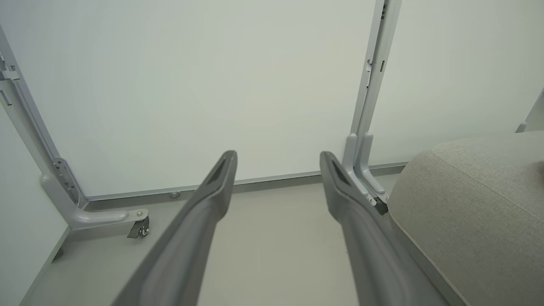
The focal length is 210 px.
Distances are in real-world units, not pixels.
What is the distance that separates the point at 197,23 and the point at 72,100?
0.395m

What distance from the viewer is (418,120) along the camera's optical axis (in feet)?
2.681

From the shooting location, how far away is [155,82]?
0.557 m

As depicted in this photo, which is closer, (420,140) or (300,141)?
(300,141)

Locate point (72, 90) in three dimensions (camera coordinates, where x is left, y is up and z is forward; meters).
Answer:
(0.524, 0.148, 0.521)

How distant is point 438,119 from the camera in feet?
2.739

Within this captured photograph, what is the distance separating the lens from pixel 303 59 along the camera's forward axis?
0.616 meters

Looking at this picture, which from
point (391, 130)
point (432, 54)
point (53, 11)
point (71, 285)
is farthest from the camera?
point (391, 130)

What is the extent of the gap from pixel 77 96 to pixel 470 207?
94.8cm

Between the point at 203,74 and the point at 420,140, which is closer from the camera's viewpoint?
the point at 203,74

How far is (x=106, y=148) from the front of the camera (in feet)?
2.010

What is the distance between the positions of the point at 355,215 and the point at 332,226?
681 mm

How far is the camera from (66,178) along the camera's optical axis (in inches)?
24.06

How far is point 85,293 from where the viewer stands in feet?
1.623

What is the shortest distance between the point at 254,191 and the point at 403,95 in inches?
26.09

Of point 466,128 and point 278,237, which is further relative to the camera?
point 466,128

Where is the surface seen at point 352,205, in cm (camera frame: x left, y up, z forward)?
(-3.0, -2.2, 7.8)

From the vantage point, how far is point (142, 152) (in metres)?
0.644

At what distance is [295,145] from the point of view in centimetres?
75.4

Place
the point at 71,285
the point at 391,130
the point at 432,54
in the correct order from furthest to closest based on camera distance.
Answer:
the point at 391,130, the point at 432,54, the point at 71,285

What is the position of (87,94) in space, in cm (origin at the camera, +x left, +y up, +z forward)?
(49.2, 14.1, 53.3)

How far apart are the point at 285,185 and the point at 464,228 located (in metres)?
0.573

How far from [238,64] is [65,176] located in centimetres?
63.0
